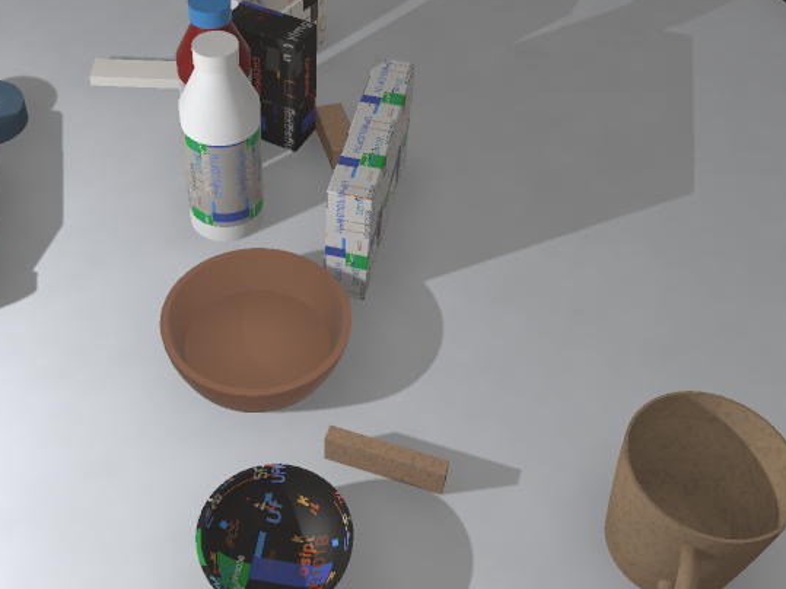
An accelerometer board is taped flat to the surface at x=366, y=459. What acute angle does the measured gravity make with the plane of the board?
1°.
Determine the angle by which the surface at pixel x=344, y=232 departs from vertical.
0°.
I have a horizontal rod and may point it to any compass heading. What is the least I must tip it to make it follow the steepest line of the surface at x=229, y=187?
90°.
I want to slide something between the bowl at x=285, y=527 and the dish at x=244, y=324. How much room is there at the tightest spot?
49 mm.
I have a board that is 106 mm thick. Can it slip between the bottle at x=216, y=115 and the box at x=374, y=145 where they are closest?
No.
